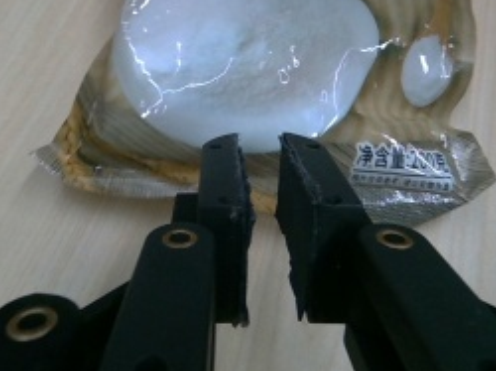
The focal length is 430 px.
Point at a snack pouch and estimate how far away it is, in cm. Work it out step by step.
Location: (215, 62)
Edges: (90, 64), (473, 64)
Apparent size = 473 - 90 = 383 px
Real size ~ 14.1 cm
Distance from the camera = focal length * real size / apparent size = 430 * 14.1 / 383 = 15.8 cm
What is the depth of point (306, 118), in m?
0.139
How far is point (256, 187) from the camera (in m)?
0.138
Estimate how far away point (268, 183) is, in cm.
13.8
